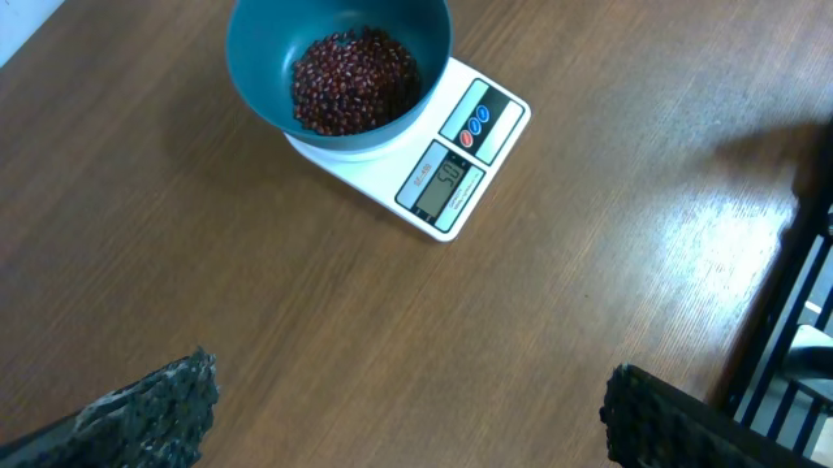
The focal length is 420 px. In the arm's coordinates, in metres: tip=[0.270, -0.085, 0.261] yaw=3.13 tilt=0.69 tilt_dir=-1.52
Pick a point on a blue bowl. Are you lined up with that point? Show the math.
Blue bowl: pixel (276, 26)
Where the gripper would land if lowered vertically: (432, 348)
Gap right in the picture ~ -0.130 m
Gap up in the picture ~ 0.262 m
Picture right, in the arm's axes = (cos(yaw), sin(yaw)) = (cos(3.13), sin(3.13)) = (-1.000, 0.012)
Picture up, in the arm's axes = (-sin(yaw), cos(yaw)) = (-0.012, -1.000)
Move = gap right * picture right + gap up * picture up = -0.130 * (-1.000, 0.012) + 0.262 * (-0.012, -1.000) = (0.127, -0.264) m
New position = tip + move = (0.270, -0.085) + (0.127, -0.264) = (0.397, -0.349) m
Length of the move = sqrt(0.127**2 + (-0.264)**2) = 0.293 m
Lined up (within 0.02 m)? 0.293 >= 0.02, so no
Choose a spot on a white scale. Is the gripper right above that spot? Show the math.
White scale: pixel (426, 174)
Where the gripper would land if lowered vertically: (432, 348)
Gap right in the picture ~ -0.005 m
Gap up in the picture ~ 0.149 m
Picture right, in the arm's axes = (cos(yaw), sin(yaw)) = (cos(3.13), sin(3.13)) = (-1.000, 0.012)
Picture up, in the arm's axes = (-sin(yaw), cos(yaw)) = (-0.012, -1.000)
Move = gap right * picture right + gap up * picture up = -0.005 * (-1.000, 0.012) + 0.149 * (-0.012, -1.000) = (0.003, -0.149) m
New position = tip + move = (0.270, -0.085) + (0.003, -0.149) = (0.273, -0.234) m
Length of the move = sqrt(0.003**2 + (-0.149)**2) = 0.149 m
Lined up (within 0.02 m)? 0.149 >= 0.02, so no
